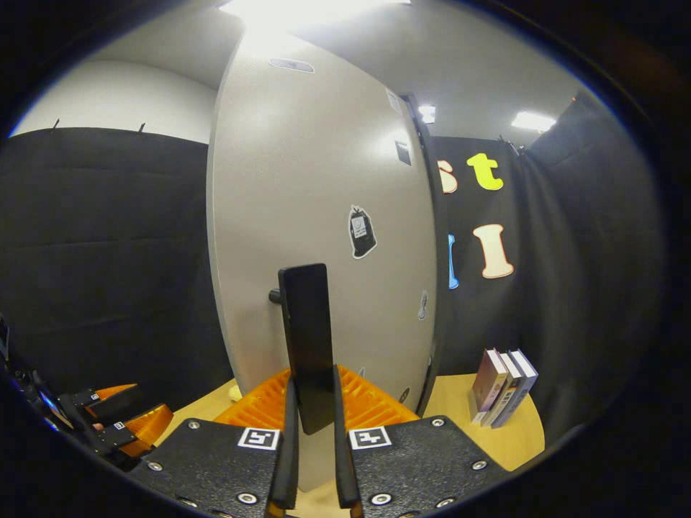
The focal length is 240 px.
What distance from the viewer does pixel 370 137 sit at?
0.239 metres

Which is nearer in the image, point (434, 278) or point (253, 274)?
point (253, 274)

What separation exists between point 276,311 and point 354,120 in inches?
9.39

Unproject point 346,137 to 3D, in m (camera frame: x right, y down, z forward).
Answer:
(0.005, -0.139, 0.204)

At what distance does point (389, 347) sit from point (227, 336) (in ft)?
0.701

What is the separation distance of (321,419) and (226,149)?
207 mm

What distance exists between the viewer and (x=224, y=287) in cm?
11.1

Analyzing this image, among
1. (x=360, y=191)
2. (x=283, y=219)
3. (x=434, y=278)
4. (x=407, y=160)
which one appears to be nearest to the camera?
(x=283, y=219)

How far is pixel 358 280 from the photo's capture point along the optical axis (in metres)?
0.213

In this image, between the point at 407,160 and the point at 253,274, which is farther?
the point at 407,160

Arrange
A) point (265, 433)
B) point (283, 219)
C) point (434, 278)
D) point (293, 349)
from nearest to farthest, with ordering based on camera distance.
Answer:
1. point (265, 433)
2. point (293, 349)
3. point (283, 219)
4. point (434, 278)

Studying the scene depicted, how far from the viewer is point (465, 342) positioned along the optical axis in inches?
37.15

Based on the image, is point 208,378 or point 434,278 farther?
point 208,378

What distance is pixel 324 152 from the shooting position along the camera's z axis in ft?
0.582

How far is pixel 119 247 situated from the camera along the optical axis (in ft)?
2.093

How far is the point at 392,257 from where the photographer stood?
266 mm

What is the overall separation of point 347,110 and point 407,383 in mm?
451

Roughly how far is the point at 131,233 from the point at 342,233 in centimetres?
107.5

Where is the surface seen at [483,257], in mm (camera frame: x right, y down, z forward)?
(684, -10, 990)

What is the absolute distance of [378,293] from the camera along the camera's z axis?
9.51 inches

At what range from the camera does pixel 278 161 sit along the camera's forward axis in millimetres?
141

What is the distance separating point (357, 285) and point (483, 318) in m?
1.028

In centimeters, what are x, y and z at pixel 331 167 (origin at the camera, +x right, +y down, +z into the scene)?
(-1.0, -9.0, 18.5)
